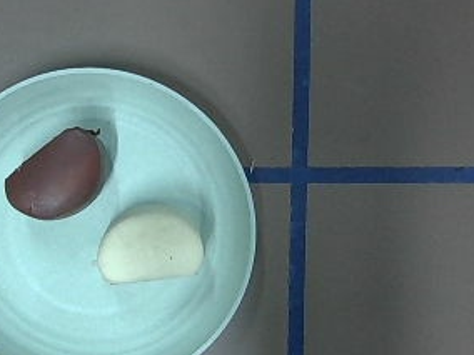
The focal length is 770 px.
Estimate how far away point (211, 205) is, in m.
0.48
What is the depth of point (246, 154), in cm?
48.6
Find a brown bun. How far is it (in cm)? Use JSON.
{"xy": [59, 177], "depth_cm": 44.7}
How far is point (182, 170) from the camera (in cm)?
48.5
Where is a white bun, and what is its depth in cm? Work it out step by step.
Position in the image: (151, 247)
Opposite edges: (100, 249), (200, 237)
Size in the image = sqrt((200 - 100)^2 + (249 - 237)^2) = 101 px
Physical size ≈ 5.9 cm
Distance from the camera = focal length * physical size / size in the image = 770 * 5.9 / 101 = 45.0 cm
